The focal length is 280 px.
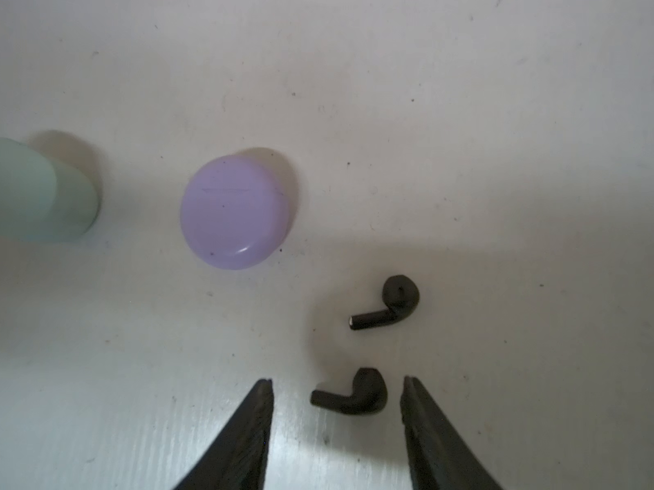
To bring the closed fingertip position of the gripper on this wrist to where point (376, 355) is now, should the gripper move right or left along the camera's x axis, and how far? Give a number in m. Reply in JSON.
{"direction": "right", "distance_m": 0.019}

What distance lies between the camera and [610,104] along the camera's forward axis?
11.9 centimetres

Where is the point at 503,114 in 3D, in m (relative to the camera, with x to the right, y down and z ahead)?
(0.084, -0.058, 0.126)

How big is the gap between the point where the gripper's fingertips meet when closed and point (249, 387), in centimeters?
5.2

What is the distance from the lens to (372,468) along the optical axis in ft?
0.385

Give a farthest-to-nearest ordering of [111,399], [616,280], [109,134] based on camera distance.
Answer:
1. [109,134]
2. [111,399]
3. [616,280]

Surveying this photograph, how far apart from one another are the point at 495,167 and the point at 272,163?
0.353ft

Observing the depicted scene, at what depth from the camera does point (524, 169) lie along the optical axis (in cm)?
12.2

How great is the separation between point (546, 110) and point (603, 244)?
6.2 centimetres

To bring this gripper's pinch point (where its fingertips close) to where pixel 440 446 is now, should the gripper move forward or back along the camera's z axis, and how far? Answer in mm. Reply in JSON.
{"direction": "back", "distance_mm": 31}

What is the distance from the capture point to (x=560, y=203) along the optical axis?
0.385ft

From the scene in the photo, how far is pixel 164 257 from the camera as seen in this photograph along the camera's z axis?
0.144 meters

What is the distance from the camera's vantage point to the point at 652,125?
0.378 ft

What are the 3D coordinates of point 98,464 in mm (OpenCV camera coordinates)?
(-107, 96, 136)

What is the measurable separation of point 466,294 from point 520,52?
0.377ft

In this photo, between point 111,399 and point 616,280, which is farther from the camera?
point 111,399

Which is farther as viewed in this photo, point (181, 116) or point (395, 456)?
point (181, 116)

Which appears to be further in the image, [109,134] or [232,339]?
[109,134]

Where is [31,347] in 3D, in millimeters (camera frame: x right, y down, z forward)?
(-152, 49, 149)

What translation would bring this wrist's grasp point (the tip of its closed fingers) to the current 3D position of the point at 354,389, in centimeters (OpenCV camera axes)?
(0.9, 1.0, 2.4)

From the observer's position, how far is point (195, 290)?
139mm

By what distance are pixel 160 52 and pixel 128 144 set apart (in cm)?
5.5

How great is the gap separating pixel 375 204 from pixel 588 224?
0.301 feet

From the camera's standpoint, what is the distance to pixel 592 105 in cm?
12.0

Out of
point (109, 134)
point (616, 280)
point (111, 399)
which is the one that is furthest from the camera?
point (109, 134)

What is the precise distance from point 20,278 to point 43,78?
0.114 metres

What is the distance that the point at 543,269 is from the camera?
0.379 ft
